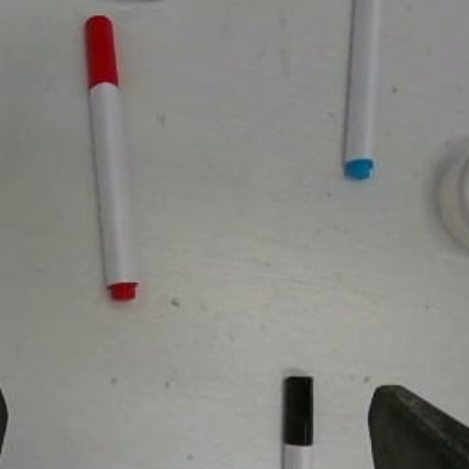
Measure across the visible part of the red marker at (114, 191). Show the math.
True span ≈ 12.3 cm
Opposite edges: (98, 16), (125, 300)
Span in pixels = sqrt((125 - 98)^2 + (300 - 16)^2) = 285 px
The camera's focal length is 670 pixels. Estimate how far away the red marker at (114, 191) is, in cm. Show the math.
Distance = focal length * true span / span in pixels = 670 * 12.3 / 285 = 28.9 cm
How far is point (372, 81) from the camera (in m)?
0.308
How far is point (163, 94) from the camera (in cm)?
30.0
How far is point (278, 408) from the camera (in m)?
0.302
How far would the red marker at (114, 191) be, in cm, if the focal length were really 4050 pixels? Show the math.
Distance = focal length * true span / span in pixels = 4050 * 12.3 / 285 = 174.8 cm
